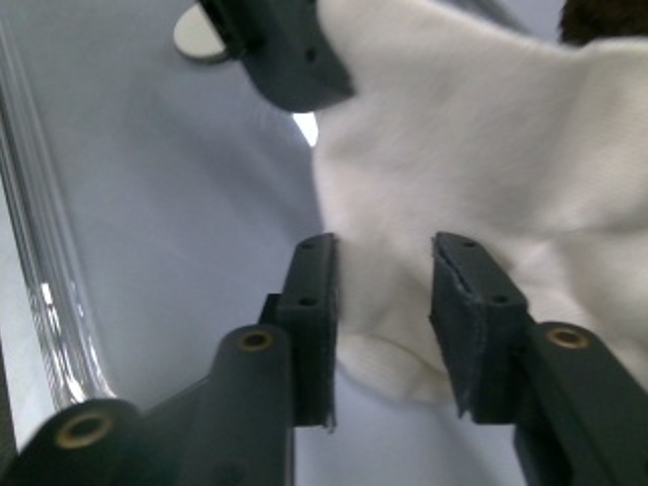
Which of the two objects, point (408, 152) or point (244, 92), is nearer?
point (408, 152)

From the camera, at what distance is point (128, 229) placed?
0.165 metres

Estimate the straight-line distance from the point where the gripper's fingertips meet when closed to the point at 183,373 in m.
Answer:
0.072

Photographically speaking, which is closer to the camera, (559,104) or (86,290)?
(559,104)

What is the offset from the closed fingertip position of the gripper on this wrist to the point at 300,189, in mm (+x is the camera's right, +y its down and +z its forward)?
(-23, -25, 45)

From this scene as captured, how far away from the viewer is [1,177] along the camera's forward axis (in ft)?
0.616

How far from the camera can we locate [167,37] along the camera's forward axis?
0.205 m

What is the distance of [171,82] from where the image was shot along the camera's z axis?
19.2cm

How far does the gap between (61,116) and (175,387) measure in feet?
0.445

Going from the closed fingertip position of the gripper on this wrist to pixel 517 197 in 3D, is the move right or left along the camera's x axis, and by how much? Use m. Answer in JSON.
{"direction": "right", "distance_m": 0.028}

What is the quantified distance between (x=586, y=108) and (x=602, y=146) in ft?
0.048

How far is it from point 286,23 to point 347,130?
2.4 cm

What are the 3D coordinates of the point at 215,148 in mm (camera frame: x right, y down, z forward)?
(-42, -36, 172)

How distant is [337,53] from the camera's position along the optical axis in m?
0.087

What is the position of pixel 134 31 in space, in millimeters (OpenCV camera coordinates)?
(-89, -100, 211)

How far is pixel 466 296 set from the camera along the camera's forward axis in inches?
2.75

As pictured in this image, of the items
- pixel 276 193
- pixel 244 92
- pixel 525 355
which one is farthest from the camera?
pixel 244 92

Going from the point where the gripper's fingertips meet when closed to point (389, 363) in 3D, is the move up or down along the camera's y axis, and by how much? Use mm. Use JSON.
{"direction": "down", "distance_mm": 22}

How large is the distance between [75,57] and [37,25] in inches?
1.58

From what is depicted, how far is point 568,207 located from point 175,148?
0.142m

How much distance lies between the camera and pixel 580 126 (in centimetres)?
9.1

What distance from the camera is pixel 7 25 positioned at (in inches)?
9.17

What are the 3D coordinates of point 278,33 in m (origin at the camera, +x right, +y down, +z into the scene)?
(-0.009, -0.041, 0.087)

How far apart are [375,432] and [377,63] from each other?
9.4 centimetres

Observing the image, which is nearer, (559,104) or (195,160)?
(559,104)

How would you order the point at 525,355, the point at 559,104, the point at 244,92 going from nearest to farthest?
the point at 525,355 < the point at 559,104 < the point at 244,92

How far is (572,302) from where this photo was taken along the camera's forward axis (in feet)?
0.294
